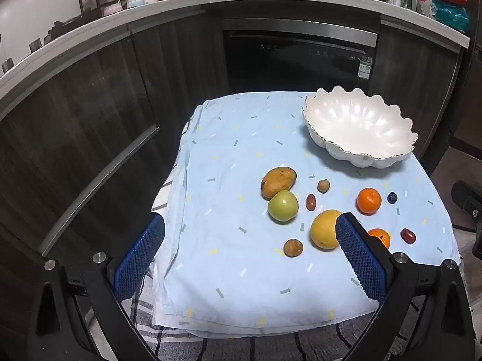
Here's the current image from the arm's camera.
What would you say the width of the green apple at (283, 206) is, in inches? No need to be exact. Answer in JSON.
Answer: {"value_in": 2}
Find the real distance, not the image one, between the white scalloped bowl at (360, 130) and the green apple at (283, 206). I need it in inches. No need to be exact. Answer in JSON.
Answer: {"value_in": 13}
